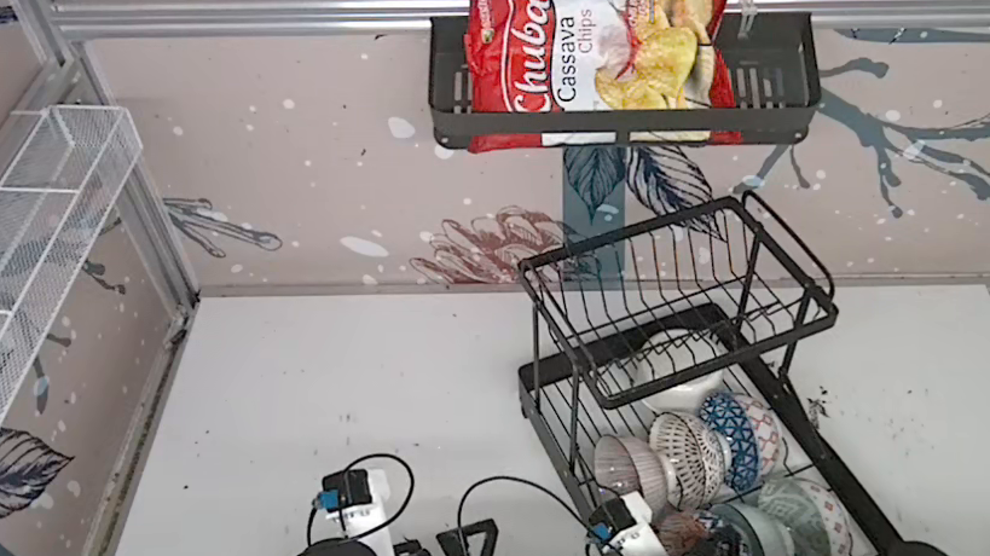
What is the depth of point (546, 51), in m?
0.897
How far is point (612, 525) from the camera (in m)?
0.774
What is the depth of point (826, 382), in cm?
112.5
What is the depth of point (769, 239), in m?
0.945
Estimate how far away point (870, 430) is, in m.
1.079
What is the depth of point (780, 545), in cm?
88.5
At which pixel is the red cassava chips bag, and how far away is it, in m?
(538, 41), 0.889 m
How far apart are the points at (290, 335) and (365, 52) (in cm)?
40.4
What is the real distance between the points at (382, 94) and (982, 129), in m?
0.736
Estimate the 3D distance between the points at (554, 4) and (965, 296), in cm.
72.3
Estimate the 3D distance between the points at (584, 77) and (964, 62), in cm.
47.1
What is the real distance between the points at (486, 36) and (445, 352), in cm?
46.2
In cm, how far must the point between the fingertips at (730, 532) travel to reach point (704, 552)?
10.2
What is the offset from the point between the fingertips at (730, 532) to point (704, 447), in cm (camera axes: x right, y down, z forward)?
-1.2, -7.3, 8.3
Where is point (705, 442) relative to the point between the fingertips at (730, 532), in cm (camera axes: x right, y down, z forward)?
-0.9, -7.8, 9.0
